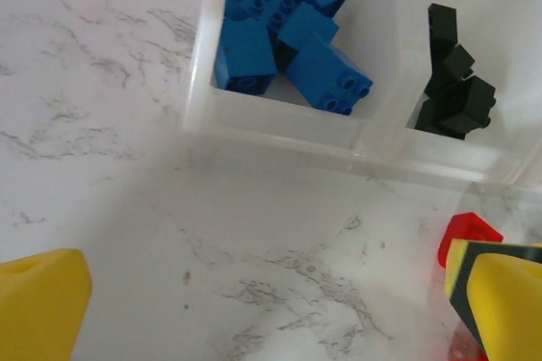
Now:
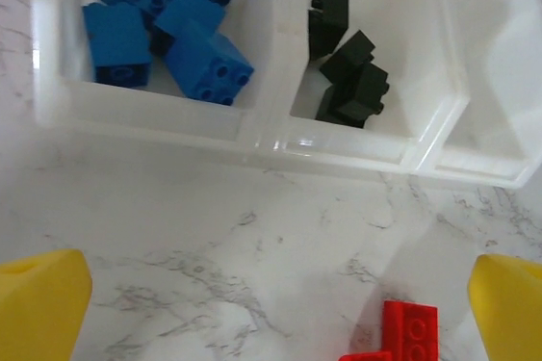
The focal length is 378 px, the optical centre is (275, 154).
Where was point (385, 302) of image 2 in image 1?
hidden
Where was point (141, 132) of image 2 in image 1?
[271, 138]
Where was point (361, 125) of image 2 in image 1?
[463, 138]
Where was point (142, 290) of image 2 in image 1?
[263, 285]
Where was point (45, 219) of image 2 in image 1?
[180, 214]
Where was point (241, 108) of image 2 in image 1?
[359, 118]
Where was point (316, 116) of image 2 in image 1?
[416, 127]
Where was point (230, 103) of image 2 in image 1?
[349, 113]
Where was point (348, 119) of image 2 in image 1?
[452, 132]
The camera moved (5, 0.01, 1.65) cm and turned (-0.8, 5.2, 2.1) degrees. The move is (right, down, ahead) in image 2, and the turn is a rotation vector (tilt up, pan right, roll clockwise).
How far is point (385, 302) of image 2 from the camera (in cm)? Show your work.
Same point in image 1: hidden, so can't triangulate
Depth by eye ≈ 26.5 cm
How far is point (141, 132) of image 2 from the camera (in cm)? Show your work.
Same point in image 1: (271, 138)
Lens distortion: small
Without the rotation = (271, 138) rotated by (0.8, -5.2, -2.1) degrees = (236, 133)
Parallax in x = 236 - 141 = 95 px
Pixels from centre = 236 - 275 = -39 px
Depth = (focal length * move right - pixels from centre * move ahead) / parallax = (378 * 5 - (-39) * 1.65) / 95 = (1890 - (-64.35)) / 95 = 1954.35 / 95 = 20.6 cm
